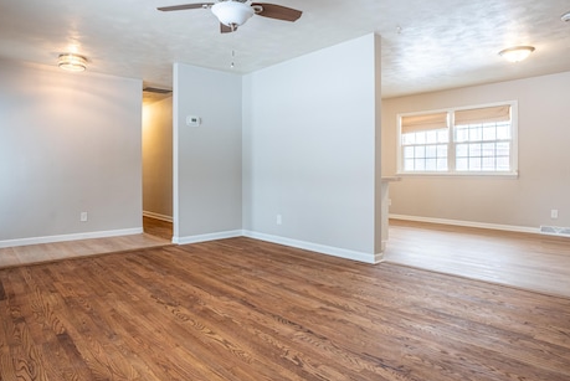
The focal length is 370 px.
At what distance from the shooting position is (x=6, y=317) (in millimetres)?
2764

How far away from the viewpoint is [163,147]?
7750 millimetres

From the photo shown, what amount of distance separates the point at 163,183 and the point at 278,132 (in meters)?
3.56

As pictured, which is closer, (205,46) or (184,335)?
(184,335)

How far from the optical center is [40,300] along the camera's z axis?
3.10 meters

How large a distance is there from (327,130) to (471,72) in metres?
2.94

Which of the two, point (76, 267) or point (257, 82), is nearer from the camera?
point (76, 267)

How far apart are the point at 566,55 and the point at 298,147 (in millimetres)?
3836

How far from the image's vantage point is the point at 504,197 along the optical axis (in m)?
6.61

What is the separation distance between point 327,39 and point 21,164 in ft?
15.1

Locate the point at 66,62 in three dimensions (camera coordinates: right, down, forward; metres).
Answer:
(-2.96, -1.74, 4.87)

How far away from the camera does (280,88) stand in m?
5.40

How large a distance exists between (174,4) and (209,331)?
284 cm

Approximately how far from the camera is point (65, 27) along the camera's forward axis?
12.7 ft

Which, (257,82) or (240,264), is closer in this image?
(240,264)

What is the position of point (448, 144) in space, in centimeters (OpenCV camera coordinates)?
(326, -93, 732)

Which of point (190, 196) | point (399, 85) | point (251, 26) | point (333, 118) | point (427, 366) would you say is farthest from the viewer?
point (399, 85)

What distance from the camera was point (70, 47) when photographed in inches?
179

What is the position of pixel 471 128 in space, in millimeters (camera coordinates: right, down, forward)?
(3570, -1205, 7035)

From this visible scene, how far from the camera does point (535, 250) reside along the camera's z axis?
16.4ft

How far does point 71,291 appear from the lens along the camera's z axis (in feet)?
11.0

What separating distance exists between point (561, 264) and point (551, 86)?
3.35 metres

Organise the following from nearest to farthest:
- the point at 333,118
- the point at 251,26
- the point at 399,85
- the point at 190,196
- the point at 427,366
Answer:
the point at 427,366 → the point at 251,26 → the point at 333,118 → the point at 190,196 → the point at 399,85
